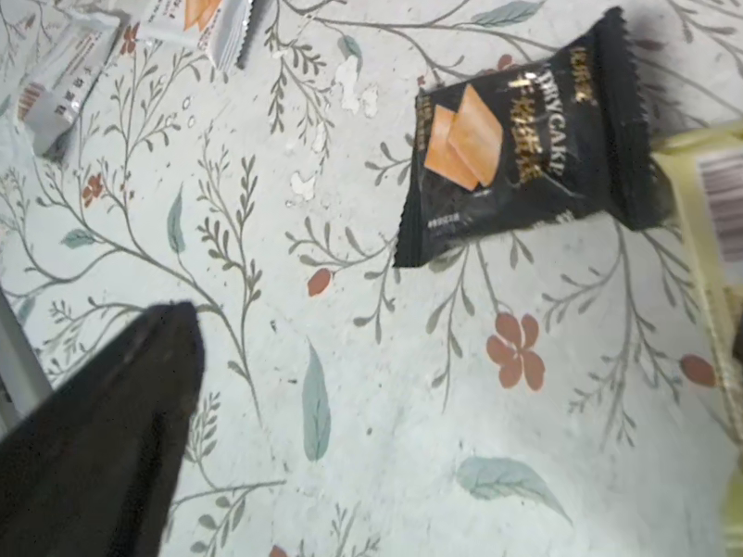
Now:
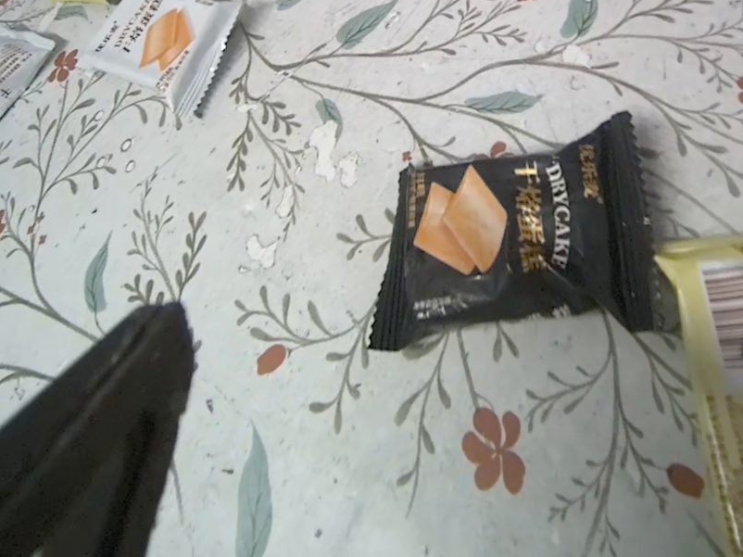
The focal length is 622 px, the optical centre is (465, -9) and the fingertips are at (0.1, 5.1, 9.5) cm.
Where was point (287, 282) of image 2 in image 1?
[326, 211]
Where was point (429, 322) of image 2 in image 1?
[445, 238]
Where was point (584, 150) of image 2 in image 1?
[575, 54]
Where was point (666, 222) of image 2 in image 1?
[673, 115]
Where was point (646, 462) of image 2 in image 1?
[659, 354]
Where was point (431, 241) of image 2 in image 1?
[439, 162]
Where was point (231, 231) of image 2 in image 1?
[277, 170]
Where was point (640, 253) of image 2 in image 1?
[637, 151]
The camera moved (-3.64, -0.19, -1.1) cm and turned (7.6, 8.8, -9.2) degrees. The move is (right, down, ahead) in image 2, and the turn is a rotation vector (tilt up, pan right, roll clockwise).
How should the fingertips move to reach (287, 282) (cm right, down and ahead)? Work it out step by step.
Match in image 1: (326, 211)
Lens distortion: small
Without the rotation = (326, 211) rotated by (-7.6, -8.8, 9.2) degrees = (165, 287)
Parallax in x = 165 − 287 = -122 px
Pixels from centre = 165 − 465 = -300 px
Depth = (focal length × move right − pixels from centre × move ahead) ÷ parallax = (622 × (-3.64) − (-300) × (-1.1)) ÷ (-122) = (-2264.08 − 330) ÷ (-122) = -2594.08 ÷ (-122) = 21.3 cm
Right of the camera ≈ -6.1 cm
Down from the camera ≈ 9.2 cm
Offset = (right, down, depth) − fingertips = (-6.1, 9.2, 21.3) − (0.1, 5.1, 9.5) = (-6.2, 4.1, 11.8) cm
If I closed now, would that point be between the fingertips? no
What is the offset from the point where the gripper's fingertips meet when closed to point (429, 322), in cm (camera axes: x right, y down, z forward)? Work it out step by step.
Match in image 1: (445, 238)
Lens distortion: small
Without the rotation = (445, 238) rotated by (-7.6, -8.8, 9.2) degrees = (294, 331)
Parallax in x = 294 − 429 = -135 px
Pixels from centre = 294 − 465 = -171 px
Depth = (focal length × move right − pixels from centre × move ahead) ÷ parallax = (622 × (-3.64) − (-171) × (-1.1)) ÷ (-135) = (-2264.08 − 188.1) ÷ (-135) = -2452.18 ÷ (-135) = 18.2 cm
Right of the camera ≈ -1.1 cm
Down from the camera ≈ 9.0 cm
Offset = (right, down, depth) − fingertips = (-1.1, 9.0, 18.2) − (0.1, 5.1, 9.5) = (-1.2, 3.9, 8.7) cm
If I closed now, would that point be between the fingertips? no
